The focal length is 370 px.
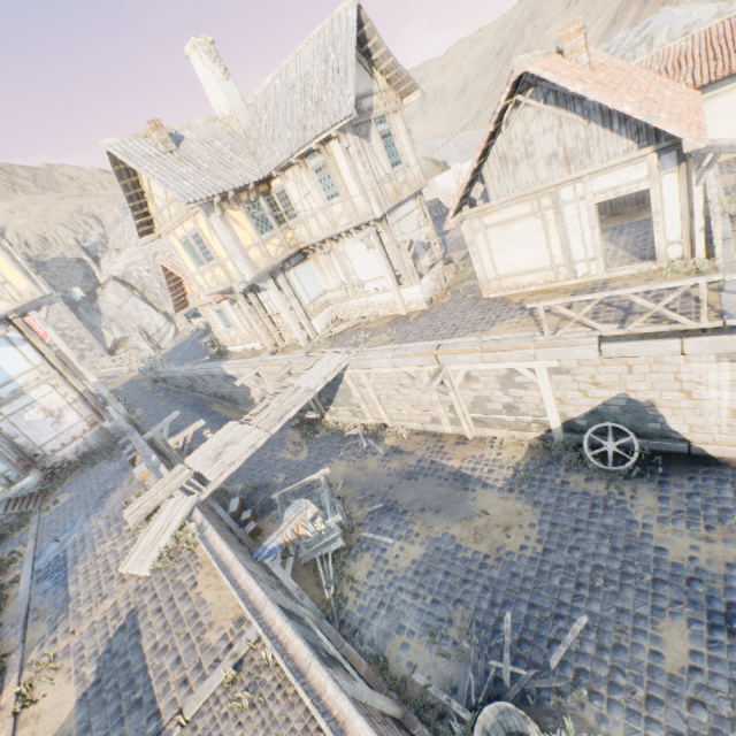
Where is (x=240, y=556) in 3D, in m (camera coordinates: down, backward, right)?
(5.02, -9.83, -3.39)

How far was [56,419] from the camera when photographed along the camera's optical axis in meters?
16.9

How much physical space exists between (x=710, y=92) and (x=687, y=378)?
1330 centimetres

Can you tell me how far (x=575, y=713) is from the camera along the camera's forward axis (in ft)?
20.0

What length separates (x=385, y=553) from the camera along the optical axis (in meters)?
10.1

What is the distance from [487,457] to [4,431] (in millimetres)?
19812

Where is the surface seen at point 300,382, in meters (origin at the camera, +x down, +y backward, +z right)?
(0.52, -13.41, -2.45)

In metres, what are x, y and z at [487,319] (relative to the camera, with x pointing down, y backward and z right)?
(-1.58, -11.89, 3.85)

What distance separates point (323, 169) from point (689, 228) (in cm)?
1058

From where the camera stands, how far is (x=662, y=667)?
20.0 ft

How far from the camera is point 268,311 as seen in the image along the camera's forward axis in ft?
61.3

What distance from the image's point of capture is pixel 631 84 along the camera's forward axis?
980 centimetres

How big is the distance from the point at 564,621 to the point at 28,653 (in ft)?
37.1

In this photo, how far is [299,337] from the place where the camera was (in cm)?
1672

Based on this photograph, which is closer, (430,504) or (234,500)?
(430,504)

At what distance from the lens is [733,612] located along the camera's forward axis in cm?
628

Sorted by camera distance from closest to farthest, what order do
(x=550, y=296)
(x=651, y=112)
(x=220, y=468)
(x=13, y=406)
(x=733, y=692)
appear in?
(x=733, y=692)
(x=651, y=112)
(x=220, y=468)
(x=550, y=296)
(x=13, y=406)

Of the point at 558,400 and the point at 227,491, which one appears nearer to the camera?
the point at 558,400

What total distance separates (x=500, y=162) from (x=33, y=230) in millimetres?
92934

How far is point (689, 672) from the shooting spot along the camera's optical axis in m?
5.93

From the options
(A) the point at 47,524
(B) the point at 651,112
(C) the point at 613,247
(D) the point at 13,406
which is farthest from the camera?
(D) the point at 13,406

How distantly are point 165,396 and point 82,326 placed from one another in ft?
92.1

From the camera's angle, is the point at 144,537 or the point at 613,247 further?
the point at 613,247
